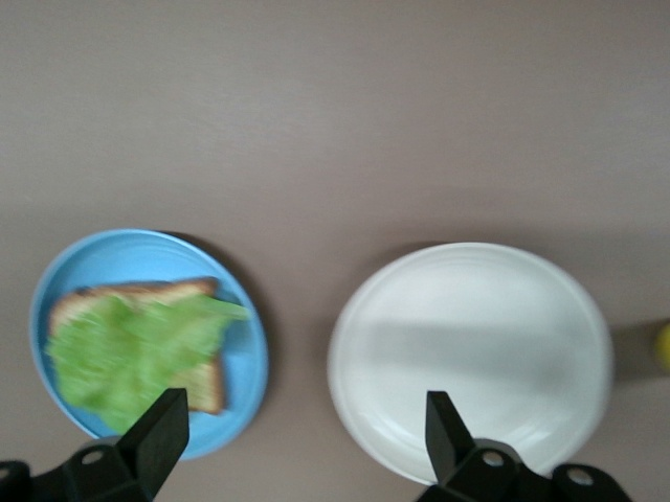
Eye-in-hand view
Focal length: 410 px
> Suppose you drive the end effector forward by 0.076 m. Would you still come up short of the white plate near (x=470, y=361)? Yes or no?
Yes
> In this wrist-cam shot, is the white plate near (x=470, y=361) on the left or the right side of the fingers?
Confirmed: right.
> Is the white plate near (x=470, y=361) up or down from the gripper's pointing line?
You'd move down.
